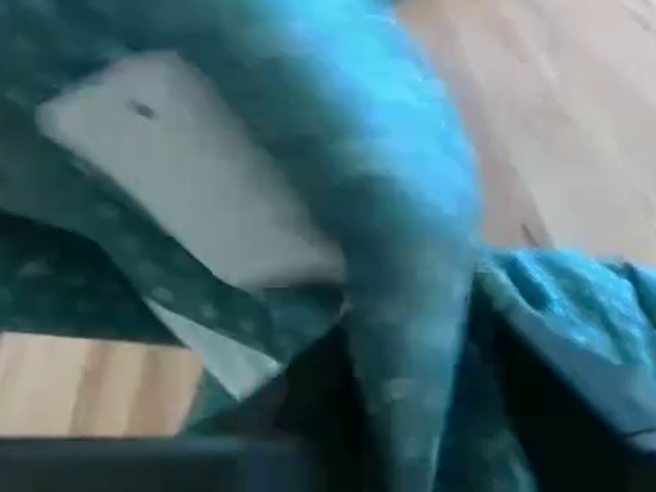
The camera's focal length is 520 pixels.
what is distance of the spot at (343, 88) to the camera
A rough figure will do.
Roughly 7 centimetres
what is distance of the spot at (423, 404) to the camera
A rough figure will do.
Roughly 8 centimetres
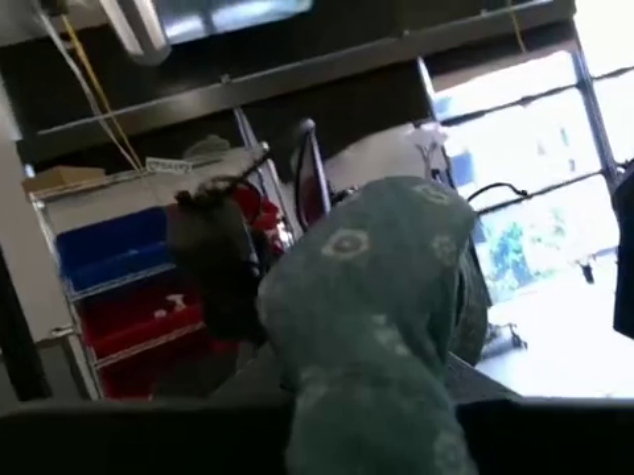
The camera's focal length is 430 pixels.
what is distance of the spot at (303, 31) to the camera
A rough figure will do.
Roughly 310 centimetres
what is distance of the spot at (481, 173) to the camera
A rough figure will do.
Roughly 356 centimetres
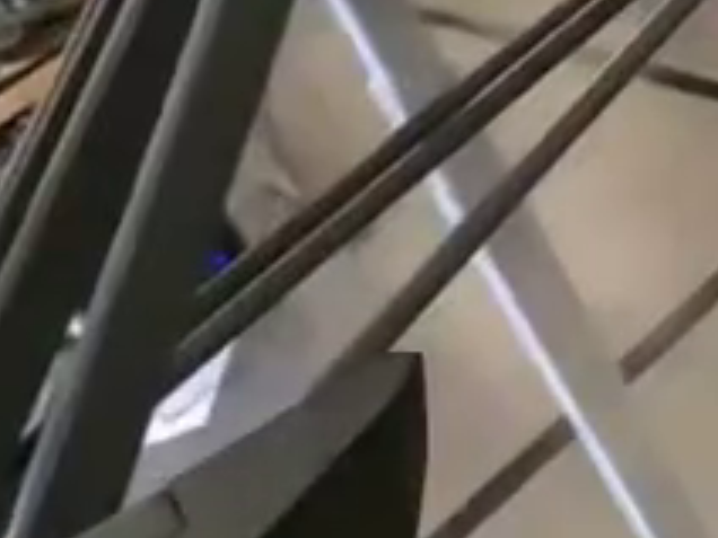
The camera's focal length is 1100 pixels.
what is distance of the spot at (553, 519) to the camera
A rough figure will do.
Roughly 194 centimetres
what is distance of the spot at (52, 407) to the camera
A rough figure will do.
Roughly 29 centimetres
